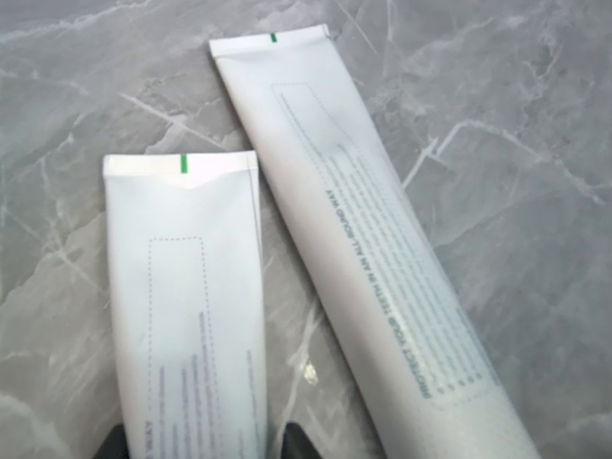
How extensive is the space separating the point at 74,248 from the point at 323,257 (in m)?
0.074

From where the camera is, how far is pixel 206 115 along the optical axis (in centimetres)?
12.6

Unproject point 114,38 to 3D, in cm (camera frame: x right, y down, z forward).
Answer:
(-7.0, -6.6, 12.2)

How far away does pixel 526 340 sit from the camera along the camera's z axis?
142 mm

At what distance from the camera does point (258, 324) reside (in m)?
0.108

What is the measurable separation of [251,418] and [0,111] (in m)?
0.118

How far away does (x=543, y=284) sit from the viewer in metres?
0.152

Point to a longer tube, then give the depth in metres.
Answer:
(378, 265), 0.115 metres

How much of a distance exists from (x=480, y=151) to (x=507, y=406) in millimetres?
88

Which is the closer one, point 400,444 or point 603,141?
point 400,444

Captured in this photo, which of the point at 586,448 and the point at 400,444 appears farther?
the point at 586,448

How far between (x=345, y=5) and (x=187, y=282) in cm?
13.0

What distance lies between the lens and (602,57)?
206 mm

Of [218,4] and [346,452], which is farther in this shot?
[218,4]

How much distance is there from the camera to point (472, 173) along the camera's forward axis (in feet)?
0.518

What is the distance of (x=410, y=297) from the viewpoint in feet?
0.385

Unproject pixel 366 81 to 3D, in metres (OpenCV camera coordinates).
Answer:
(0.021, -0.054, 0.155)

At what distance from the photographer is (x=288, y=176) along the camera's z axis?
12.0 cm
